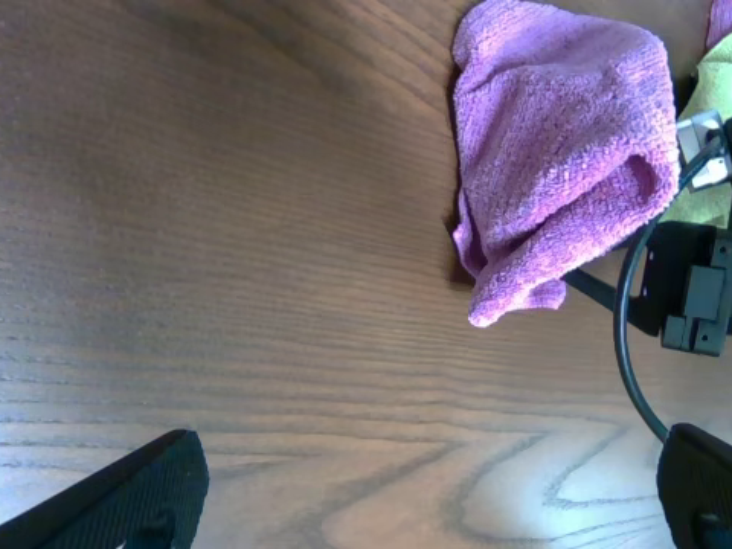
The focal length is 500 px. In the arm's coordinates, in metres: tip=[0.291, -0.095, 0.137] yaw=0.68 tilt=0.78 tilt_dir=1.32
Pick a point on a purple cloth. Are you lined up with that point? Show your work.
Purple cloth: pixel (563, 96)
Going straight down, the gripper lands at: (204, 346)
Gap right in the image ≈ 0.144 m
Gap up in the image ≈ 0.118 m
Image right, in the arm's axes = (cos(yaw), sin(yaw)) = (cos(0.68), sin(0.68)) = (0.778, 0.629)
Image up, in the arm's axes = (-sin(yaw), cos(yaw)) = (-0.629, 0.778)
Move = gap right × image right + gap up × image up = 0.144 × (0.778, 0.629) + 0.118 × (-0.629, 0.778) = (0.038, 0.182) m
New position = tip + move = (0.291, -0.095) + (0.038, 0.182) = (0.329, 0.087) m
Length of the move = √(0.038² + 0.182²) = 0.186 m
Lined up (within 0.02 m)? 0.186 ≥ 0.02, so no
